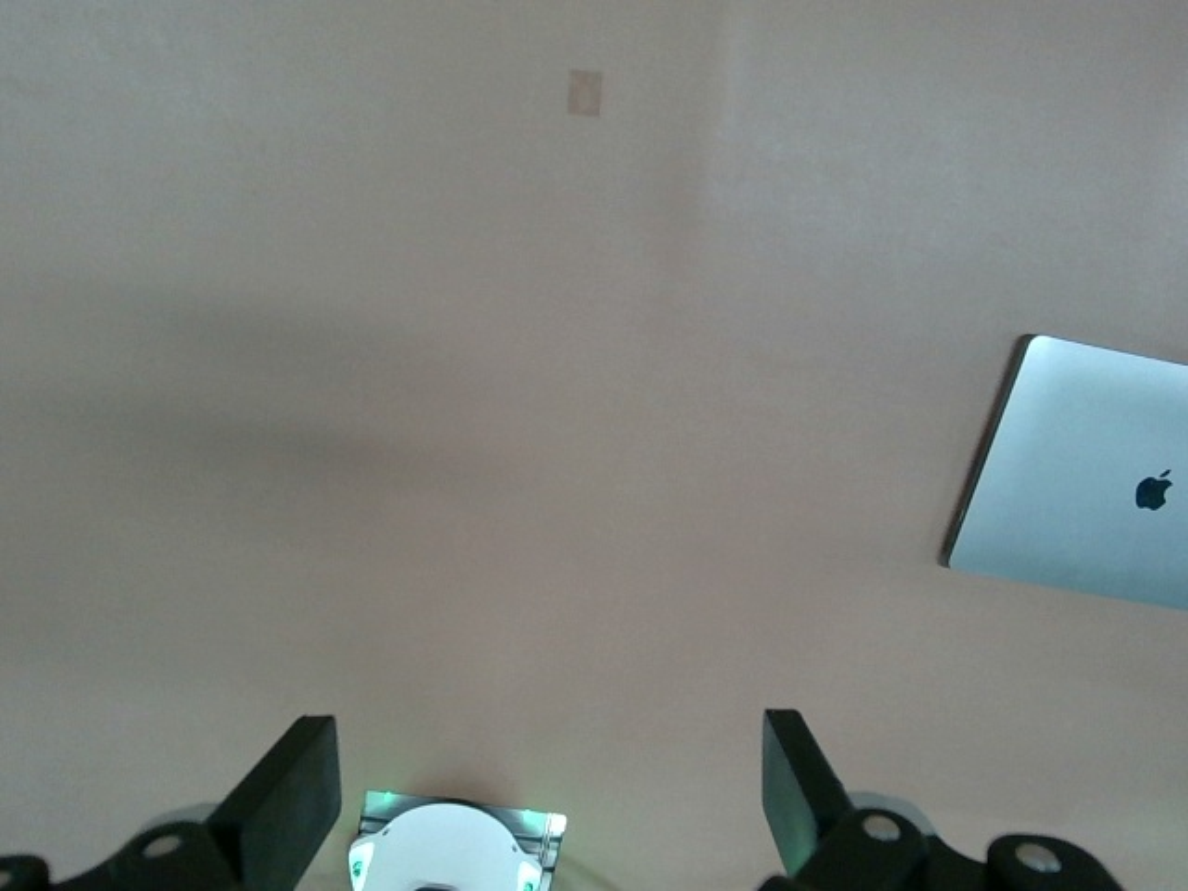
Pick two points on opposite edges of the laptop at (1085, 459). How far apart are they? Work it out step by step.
Real size ~ 21.2 cm
Endpoints: (1064, 587), (1105, 349)
Size in the image = sqrt((1105 - 1064)**2 + (587 - 349)**2) = 242 px
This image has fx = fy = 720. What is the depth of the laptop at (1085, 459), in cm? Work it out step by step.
Distance from the camera = focal length * real size / size in the image = 720 * 21.2 / 242 = 63.1 cm
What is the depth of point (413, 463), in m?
0.59
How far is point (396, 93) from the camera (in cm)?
50.4
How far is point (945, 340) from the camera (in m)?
0.57
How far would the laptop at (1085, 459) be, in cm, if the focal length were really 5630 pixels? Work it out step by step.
Distance from the camera = focal length * real size / size in the image = 5630 * 21.2 / 242 = 493.2 cm
